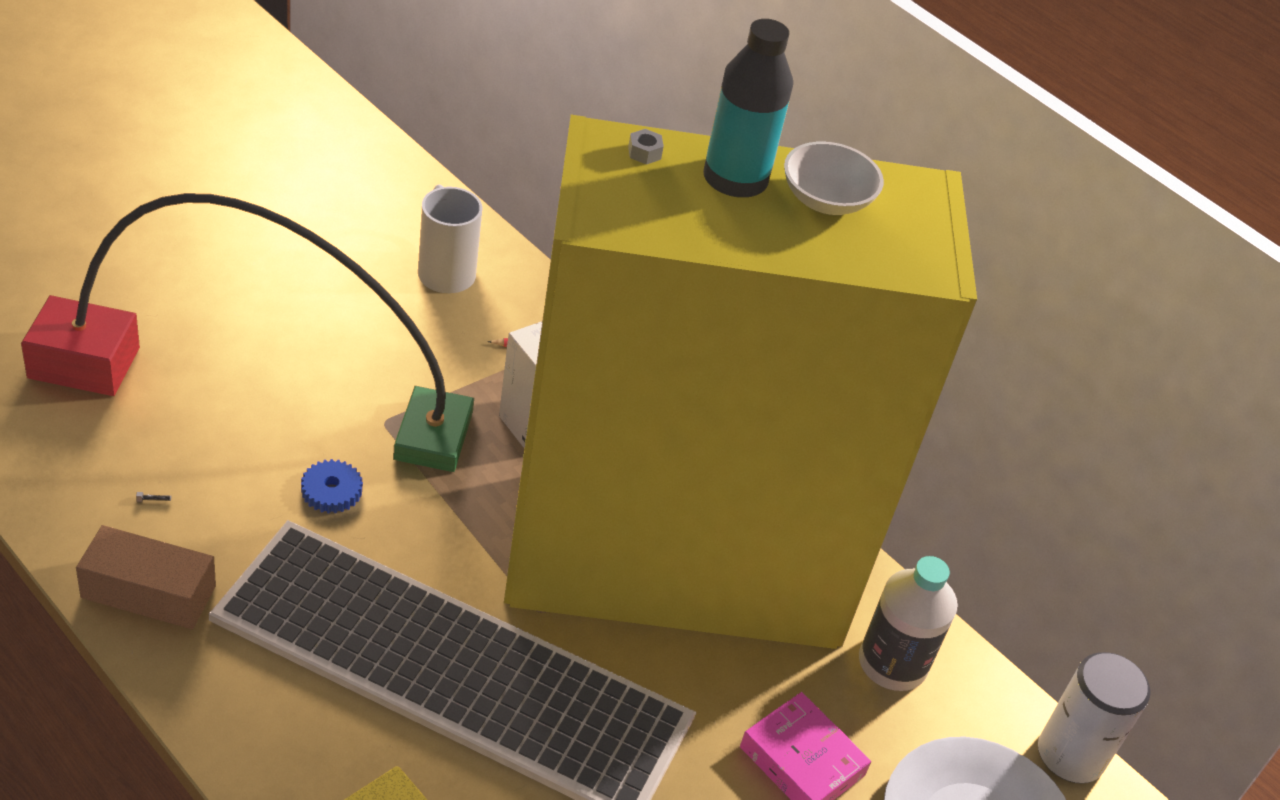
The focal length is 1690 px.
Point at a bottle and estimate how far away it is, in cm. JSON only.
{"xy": [909, 626], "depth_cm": 153.7}
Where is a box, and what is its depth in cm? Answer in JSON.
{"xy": [805, 752], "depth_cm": 151.1}
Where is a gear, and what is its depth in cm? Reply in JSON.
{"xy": [329, 495], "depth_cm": 165.5}
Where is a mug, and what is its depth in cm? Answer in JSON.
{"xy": [449, 239], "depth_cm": 183.9}
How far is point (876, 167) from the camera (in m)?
1.360
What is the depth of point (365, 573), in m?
1.591
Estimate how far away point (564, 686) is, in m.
1.535
